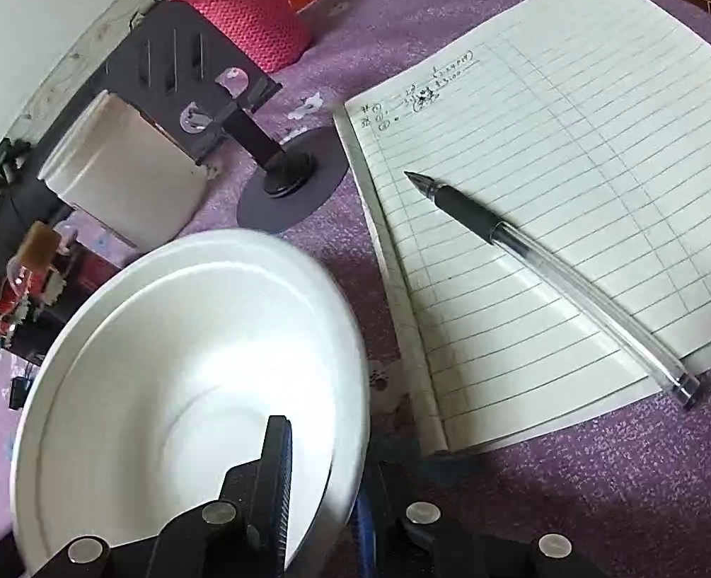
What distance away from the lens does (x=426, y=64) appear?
0.703ft

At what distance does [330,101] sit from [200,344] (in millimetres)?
186

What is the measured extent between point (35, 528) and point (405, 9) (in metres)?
0.39

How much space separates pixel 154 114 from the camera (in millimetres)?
197

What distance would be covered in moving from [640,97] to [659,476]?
0.448 feet

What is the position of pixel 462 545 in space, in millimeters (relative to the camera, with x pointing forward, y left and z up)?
(67, -21, -46)

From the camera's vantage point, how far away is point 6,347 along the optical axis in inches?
11.37

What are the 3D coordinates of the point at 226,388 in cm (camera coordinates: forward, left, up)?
(17.1, 5.3, -4.1)

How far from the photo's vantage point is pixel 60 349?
15.7 centimetres

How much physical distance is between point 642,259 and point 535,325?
4.3 centimetres

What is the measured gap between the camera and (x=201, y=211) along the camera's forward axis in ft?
0.96

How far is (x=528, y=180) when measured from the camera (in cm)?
15.2

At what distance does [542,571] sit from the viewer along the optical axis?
5.9 centimetres

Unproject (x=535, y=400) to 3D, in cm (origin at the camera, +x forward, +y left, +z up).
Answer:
(11.8, -5.4, -3.2)

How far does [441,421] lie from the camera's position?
0.423 feet

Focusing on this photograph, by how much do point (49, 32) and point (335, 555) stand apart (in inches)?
66.66

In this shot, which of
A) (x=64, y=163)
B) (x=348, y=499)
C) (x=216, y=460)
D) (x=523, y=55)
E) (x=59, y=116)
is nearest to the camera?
(x=348, y=499)

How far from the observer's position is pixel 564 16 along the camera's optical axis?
168 mm

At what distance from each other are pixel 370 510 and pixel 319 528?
15 mm

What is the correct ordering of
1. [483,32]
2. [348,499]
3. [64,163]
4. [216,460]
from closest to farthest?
[348,499], [216,460], [483,32], [64,163]

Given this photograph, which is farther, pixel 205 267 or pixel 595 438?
pixel 205 267

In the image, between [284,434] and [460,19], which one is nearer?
[284,434]

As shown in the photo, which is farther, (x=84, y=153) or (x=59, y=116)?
(x=59, y=116)
